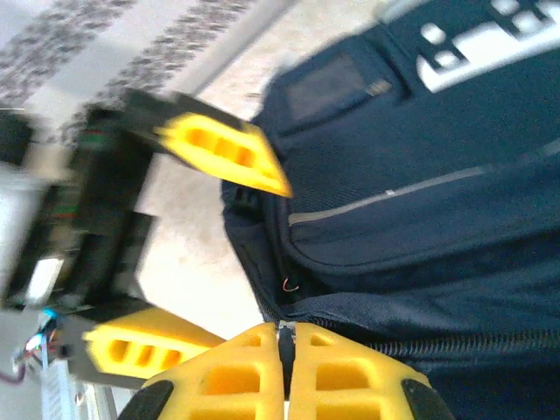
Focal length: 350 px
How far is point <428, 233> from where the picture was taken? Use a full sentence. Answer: The distance from the camera to point <428, 233> comes out to 205 millimetres.
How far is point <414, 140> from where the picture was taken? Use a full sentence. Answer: The distance from the camera to point <414, 140> comes out to 248 millimetres.
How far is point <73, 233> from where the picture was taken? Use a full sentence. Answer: The distance from the camera to point <73, 233> comes out to 158 millimetres.
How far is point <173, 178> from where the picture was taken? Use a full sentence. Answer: The distance from the camera to point <173, 178> comes out to 525 millimetres.
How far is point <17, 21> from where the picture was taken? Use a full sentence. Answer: The distance from the camera to point <17, 21> comes out to 528 millimetres.
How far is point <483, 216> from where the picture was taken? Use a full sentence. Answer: The distance from the camera to point <483, 216> comes out to 196 millimetres.
